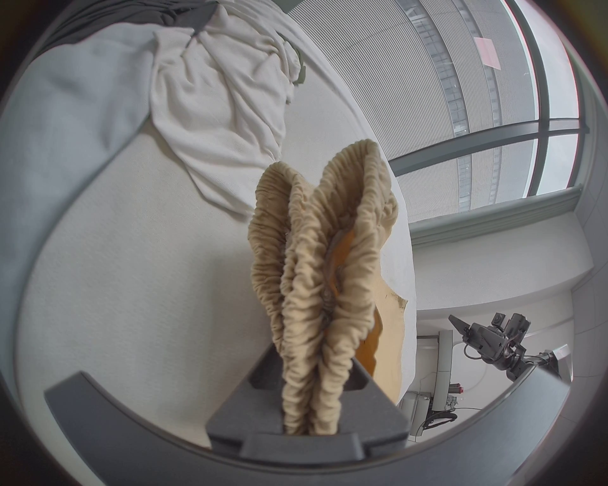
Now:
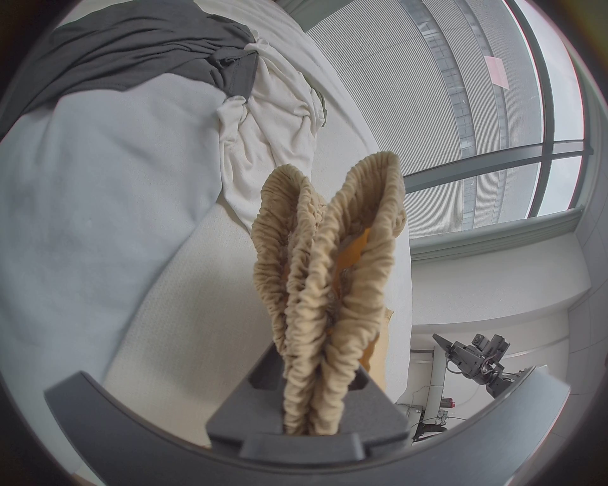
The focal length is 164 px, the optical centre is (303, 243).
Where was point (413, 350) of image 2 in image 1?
[420, 337]
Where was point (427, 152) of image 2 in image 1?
[420, 131]
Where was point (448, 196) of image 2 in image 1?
[444, 175]
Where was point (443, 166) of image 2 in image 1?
[437, 145]
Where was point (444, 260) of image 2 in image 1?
[443, 243]
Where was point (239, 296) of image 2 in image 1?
[161, 262]
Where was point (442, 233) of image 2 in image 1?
[440, 216]
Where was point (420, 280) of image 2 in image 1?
[421, 265]
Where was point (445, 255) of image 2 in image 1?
[445, 238]
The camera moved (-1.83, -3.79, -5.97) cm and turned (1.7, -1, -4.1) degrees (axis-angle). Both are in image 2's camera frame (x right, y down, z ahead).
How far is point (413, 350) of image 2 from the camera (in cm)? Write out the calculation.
Same point in image 1: (420, 337)
Lens distortion: too large to triangulate
Estimated depth ≈ 176.0 cm
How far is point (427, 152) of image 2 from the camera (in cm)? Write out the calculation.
Same point in image 1: (420, 131)
Lens distortion: too large to triangulate
Estimated depth ≈ 99.6 cm
